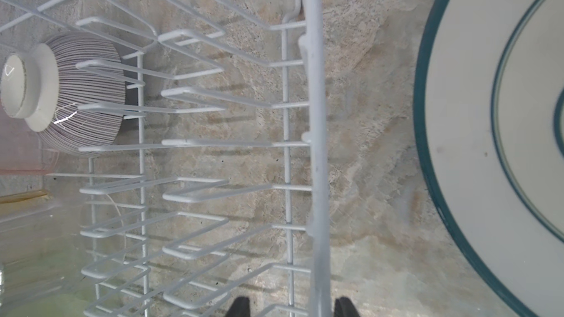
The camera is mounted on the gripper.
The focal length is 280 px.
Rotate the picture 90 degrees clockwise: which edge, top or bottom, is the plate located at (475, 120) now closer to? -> bottom
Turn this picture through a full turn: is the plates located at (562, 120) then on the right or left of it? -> right
